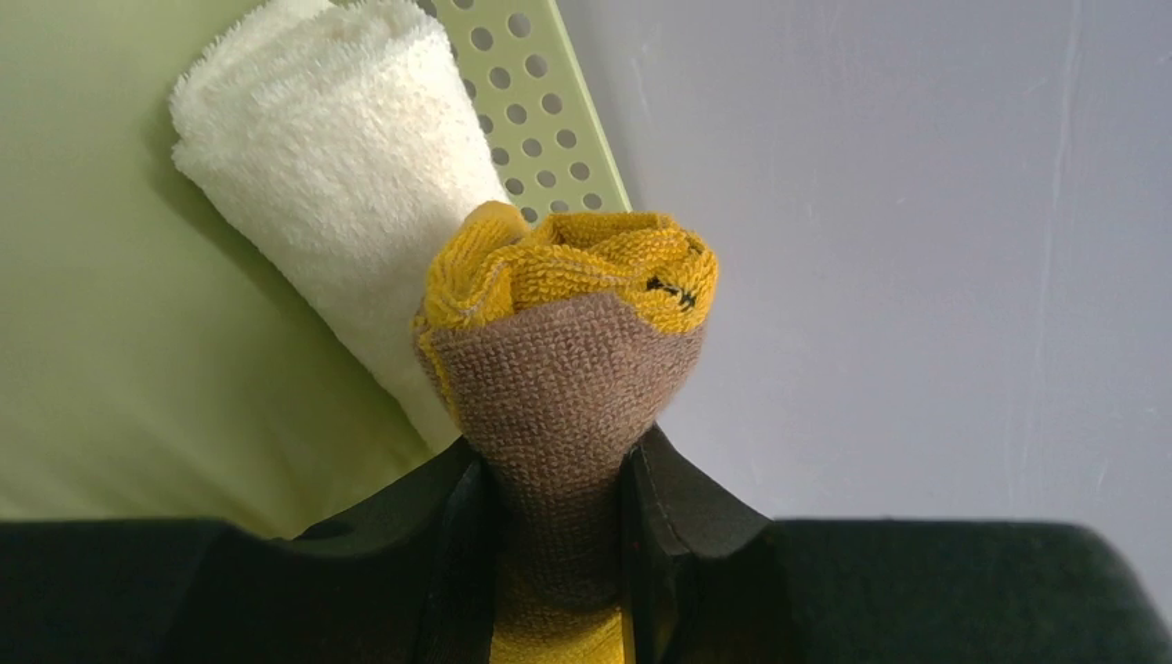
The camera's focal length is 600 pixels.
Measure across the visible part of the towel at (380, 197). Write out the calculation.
Real size ≈ 7.2 cm
Opposite edges: (291, 280), (474, 112)
Apparent size = sqrt((474 - 291)^2 + (280 - 112)^2) = 248 px
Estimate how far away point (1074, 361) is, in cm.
24.0
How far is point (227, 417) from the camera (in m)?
0.172
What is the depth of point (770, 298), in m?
0.269
